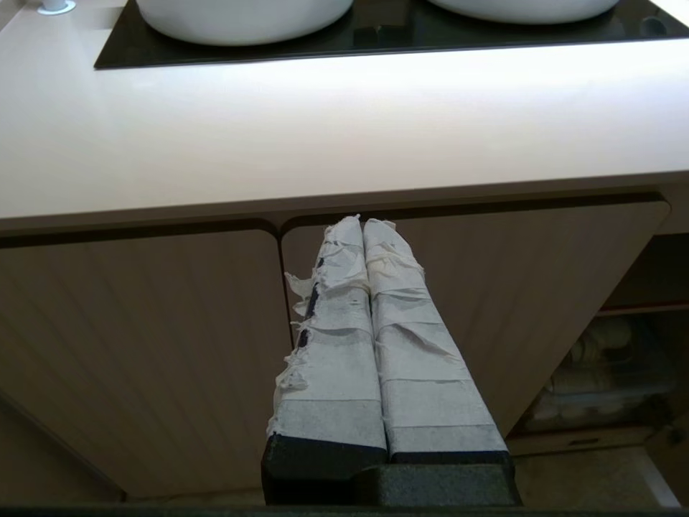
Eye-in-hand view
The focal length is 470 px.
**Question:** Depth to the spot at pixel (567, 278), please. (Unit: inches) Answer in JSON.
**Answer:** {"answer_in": 23.3}

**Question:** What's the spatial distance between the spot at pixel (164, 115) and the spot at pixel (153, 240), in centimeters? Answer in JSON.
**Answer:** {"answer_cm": 17.2}

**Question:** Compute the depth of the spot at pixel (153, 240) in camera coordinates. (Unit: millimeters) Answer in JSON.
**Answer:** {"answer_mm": 456}

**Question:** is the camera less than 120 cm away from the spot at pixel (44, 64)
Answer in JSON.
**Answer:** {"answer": true}

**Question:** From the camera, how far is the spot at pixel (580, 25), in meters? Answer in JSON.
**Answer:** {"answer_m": 0.704}

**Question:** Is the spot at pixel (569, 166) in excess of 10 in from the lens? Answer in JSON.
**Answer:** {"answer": true}

